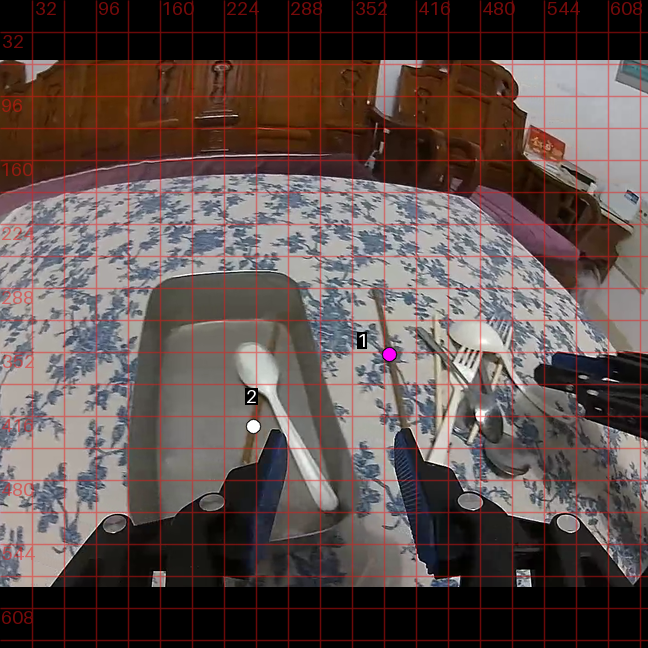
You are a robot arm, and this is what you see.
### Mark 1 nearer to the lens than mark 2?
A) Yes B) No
B)

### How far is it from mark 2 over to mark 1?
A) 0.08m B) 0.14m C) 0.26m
B)

